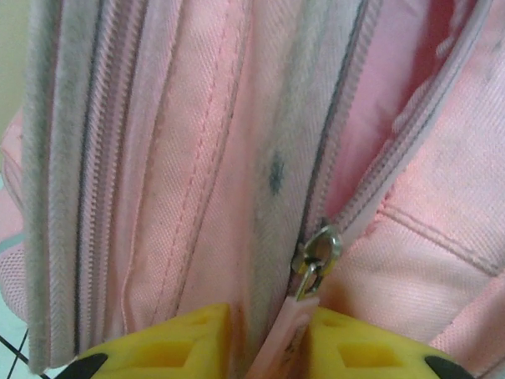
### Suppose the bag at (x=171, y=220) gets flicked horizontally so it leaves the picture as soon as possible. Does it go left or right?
Left.

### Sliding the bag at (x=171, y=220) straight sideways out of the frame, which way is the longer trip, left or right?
Right.

